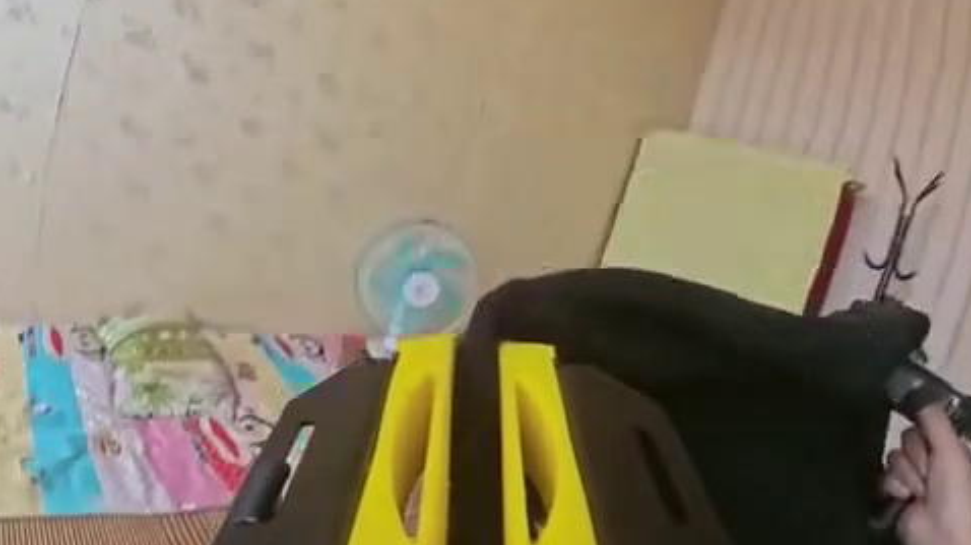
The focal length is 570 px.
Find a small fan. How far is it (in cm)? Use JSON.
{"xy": [419, 275], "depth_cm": 195.9}
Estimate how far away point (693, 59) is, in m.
3.17
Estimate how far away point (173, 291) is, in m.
1.75
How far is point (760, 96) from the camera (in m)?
2.99
